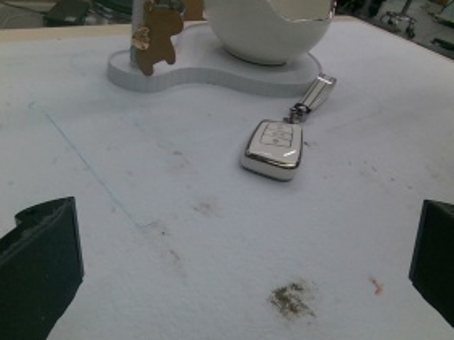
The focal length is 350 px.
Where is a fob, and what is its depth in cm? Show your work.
Location: (271, 157)
Edge pixels: (249, 139), (300, 156)
Apparent size = sqrt((300 - 249)^2 + (156 - 139)^2) = 54 px
Real size ≈ 3.8 cm
Distance = focal length * real size / apparent size = 350 * 3.8 / 54 = 24.6 cm
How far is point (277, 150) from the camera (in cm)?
24.6
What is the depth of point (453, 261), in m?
0.083
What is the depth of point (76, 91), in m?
0.284
